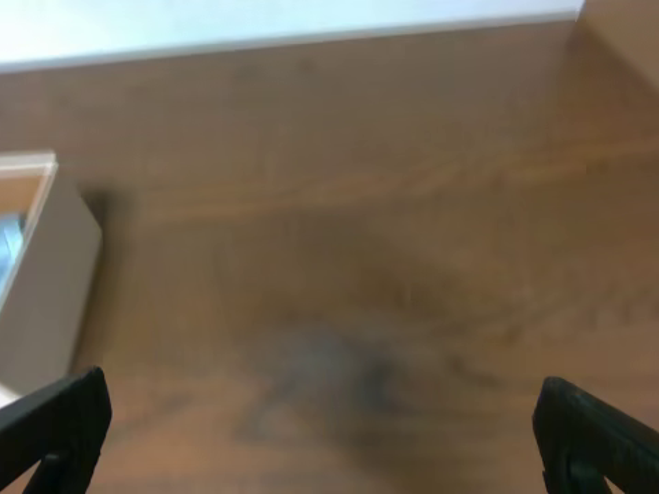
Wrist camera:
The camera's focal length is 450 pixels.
Input: How far does the point at x=295, y=264 lie from the point of view of this shot?
Output: Approx. 42.3 cm.
Input: Find the real distance, not the image one, between the point at x=295, y=264 and the point at x=103, y=106.
Output: Approx. 36.1 cm.
Input: Depth of the point at x=440, y=102 from the viewer?
Output: Approx. 58.0 cm.
Input: Estimate the distance between the camera and the point at x=287, y=91.
Output: Approx. 59.1 cm.
Input: How far back from the lens is the point at x=537, y=151?
Output: Approx. 52.3 cm.
Input: Of the point at x=103, y=106 and the point at x=4, y=269, which sits deeper in the scene?
Output: The point at x=103, y=106.
